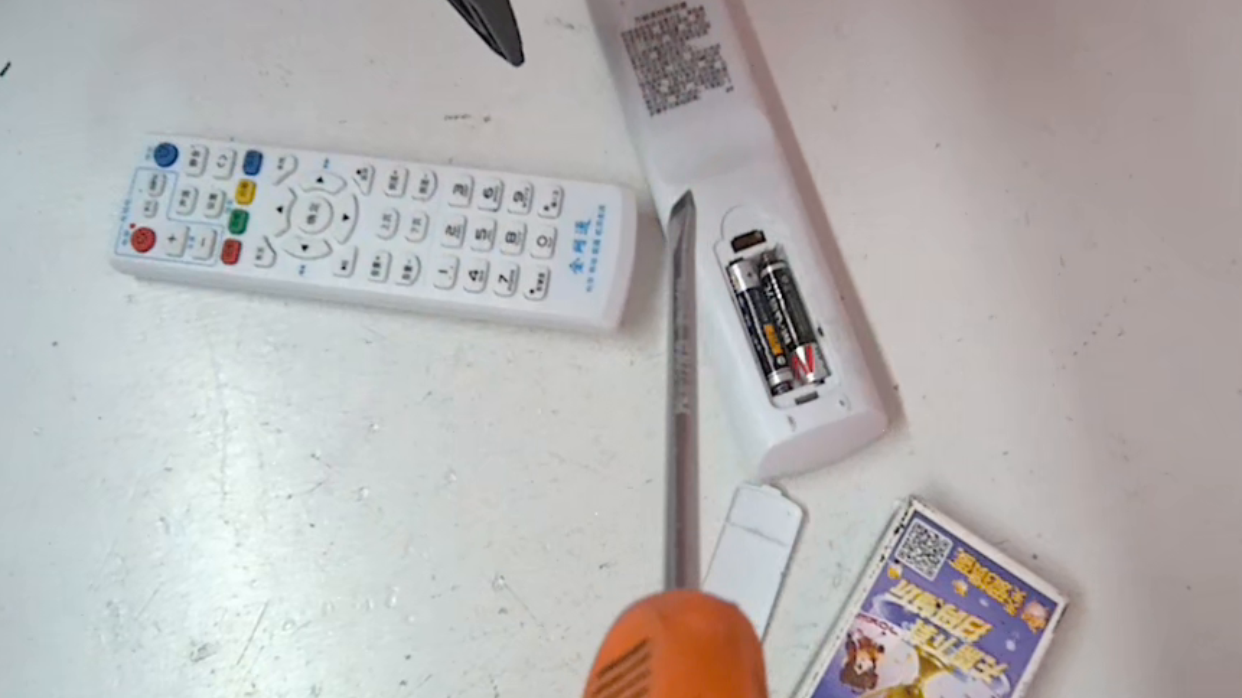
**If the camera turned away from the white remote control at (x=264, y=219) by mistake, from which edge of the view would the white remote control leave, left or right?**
left

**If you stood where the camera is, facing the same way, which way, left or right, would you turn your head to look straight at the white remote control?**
left

